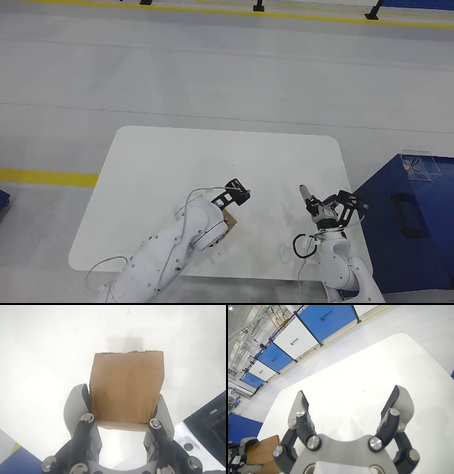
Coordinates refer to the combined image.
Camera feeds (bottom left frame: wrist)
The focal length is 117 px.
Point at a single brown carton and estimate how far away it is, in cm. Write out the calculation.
Pixel: (128, 372)
Edge pixels: (126, 353), (126, 430)
Apparent span = 430 - 353 = 77 px
Physical span: about 8.1 cm
Depth = focal length * physical span / apparent span = 117 * 8.1 / 77 = 12.3 cm
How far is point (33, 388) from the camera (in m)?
0.306
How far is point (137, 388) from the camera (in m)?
0.109
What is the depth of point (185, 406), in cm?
24.4
